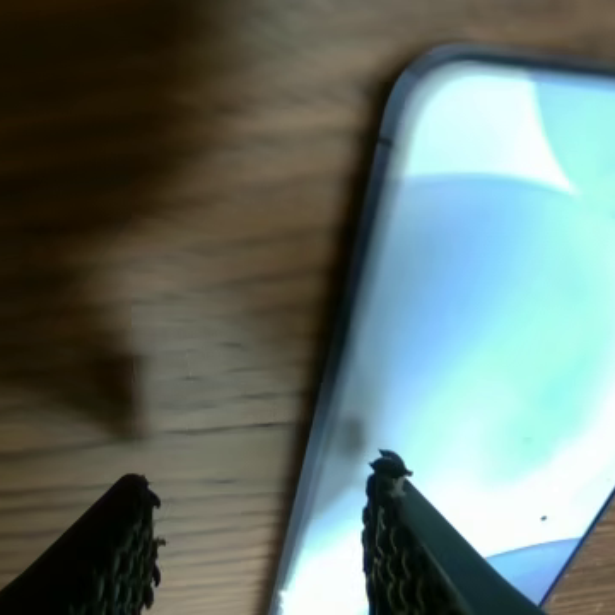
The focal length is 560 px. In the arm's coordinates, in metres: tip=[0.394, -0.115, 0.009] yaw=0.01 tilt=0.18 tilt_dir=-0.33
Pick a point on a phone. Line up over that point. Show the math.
Phone: at (576, 212)
Spot straight below the gripper: (224, 442)
Offset right in the image ~ 0.057 m
Offset up in the image ~ 0.046 m
Image right, in the arm's axes = (cos(yaw), sin(yaw)) = (cos(0.01), sin(0.01)) = (1.000, 0.010)
Image up, in the arm's axes = (-sin(yaw), cos(yaw)) = (-0.010, 1.000)
Move = offset right * image right + offset up * image up = 0.057 * (1.000, 0.010) + 0.046 * (-0.010, 1.000) = (0.057, 0.047) m
Goal = tip + move = (0.394, -0.115) + (0.057, 0.047) = (0.451, -0.068) m
Length of the move = sqrt(0.057**2 + 0.047**2) = 0.074 m
Lined up before the move (within 0.02 m)? 0.074 >= 0.02, so no
